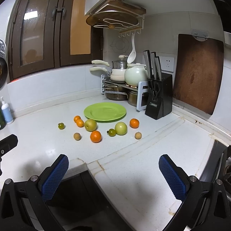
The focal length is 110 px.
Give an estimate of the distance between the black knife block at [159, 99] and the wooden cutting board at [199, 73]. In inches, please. 10.5
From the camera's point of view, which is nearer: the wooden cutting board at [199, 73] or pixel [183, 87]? wooden cutting board at [199, 73]
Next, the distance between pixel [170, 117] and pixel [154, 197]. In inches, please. 17.8
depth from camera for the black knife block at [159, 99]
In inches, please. 19.3
